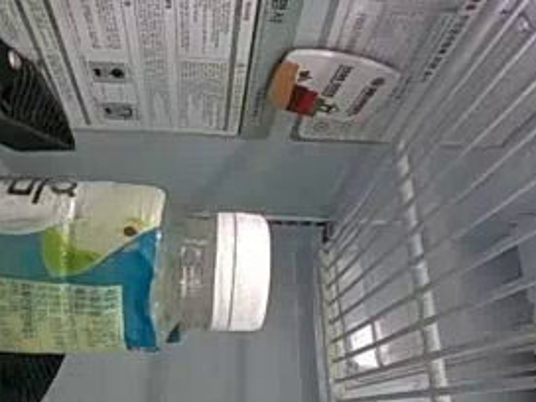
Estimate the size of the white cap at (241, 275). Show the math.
Actual size ≈ 3.8 cm
Edge pixels: (239, 329), (245, 213)
Size in pixels = √((245 − 239)² + (329 − 213)²) = 116 px
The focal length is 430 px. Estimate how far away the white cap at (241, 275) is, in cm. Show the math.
Depth = focal length × actual size ÷ size in pixels = 430 × 3.8 ÷ 116 = 14.1 cm
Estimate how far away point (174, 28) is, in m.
0.215
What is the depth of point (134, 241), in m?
0.124
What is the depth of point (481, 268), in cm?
43.3
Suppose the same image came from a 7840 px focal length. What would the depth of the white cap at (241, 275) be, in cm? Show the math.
Depth = focal length × actual size ÷ size in pixels = 7840 × 3.8 ÷ 116 = 256.8 cm
